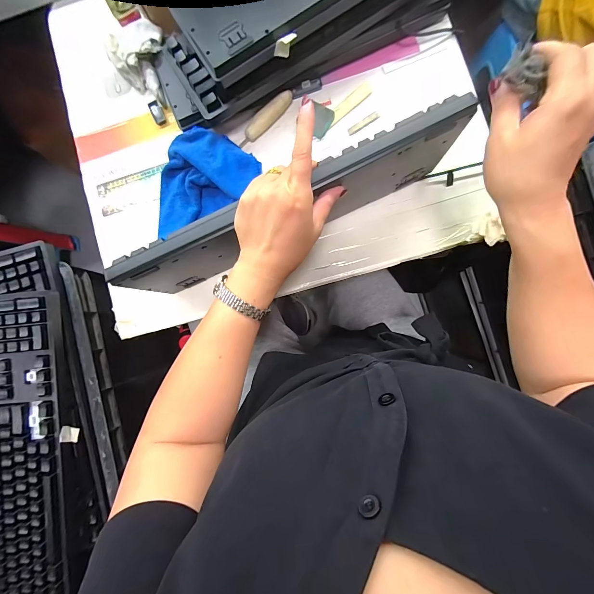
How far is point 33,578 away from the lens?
1.261 feet

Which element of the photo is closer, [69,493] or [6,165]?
[69,493]

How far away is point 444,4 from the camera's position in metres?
0.42

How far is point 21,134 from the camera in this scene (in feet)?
3.17

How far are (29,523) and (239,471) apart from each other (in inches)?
16.71

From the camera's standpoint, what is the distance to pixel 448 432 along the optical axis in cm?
18.0

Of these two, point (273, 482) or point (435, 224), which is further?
point (435, 224)

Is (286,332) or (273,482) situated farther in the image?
(286,332)

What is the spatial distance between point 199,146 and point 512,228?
1.352ft

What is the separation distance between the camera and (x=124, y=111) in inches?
18.80

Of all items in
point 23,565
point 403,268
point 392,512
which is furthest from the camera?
point 403,268

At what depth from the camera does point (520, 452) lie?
166mm

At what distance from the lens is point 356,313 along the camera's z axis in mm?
557

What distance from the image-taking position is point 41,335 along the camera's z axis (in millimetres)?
395

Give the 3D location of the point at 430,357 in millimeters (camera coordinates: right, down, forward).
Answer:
(163, 74, 346)

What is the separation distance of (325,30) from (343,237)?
275 millimetres

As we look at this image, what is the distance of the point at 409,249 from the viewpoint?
16.82 inches

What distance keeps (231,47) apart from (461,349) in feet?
2.93

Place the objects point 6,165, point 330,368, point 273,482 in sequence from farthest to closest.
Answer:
point 6,165 → point 330,368 → point 273,482

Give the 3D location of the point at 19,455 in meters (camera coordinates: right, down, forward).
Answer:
(-0.385, 0.220, 0.393)

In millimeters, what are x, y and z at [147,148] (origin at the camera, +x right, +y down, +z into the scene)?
(-251, -250, 476)

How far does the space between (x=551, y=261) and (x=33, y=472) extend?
666 millimetres

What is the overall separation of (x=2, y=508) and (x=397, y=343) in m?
0.58
